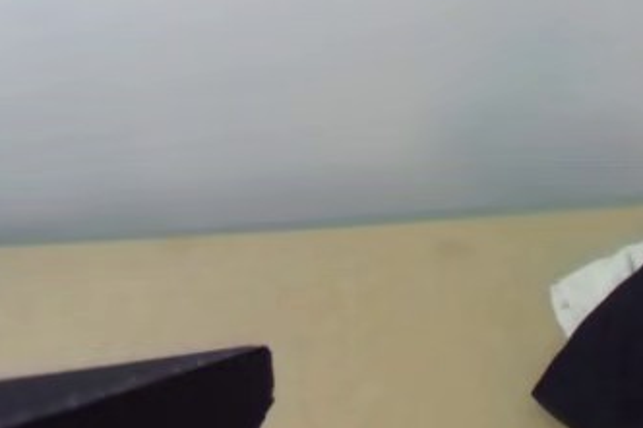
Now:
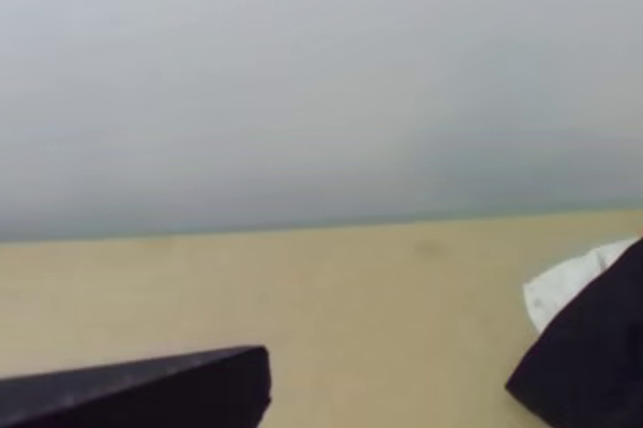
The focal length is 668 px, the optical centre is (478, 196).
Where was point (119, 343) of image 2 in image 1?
[138, 348]
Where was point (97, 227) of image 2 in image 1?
[116, 227]
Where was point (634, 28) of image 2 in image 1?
out of view
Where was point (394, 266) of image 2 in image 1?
[417, 266]
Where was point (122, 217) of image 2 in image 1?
[141, 217]
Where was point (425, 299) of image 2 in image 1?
[449, 301]
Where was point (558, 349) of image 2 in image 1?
[585, 355]
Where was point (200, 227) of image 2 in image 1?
[220, 226]
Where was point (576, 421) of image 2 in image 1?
out of view
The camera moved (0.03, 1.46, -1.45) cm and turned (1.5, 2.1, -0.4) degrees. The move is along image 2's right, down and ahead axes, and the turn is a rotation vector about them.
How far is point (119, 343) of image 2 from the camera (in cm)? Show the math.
In image 1: (138, 348)
Lens distortion: too large to triangulate
Depth by eye ≈ 56.5 cm
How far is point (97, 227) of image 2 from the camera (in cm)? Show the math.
In image 1: (116, 227)
Lens distortion: too large to triangulate
Depth by eye ≈ 74.0 cm
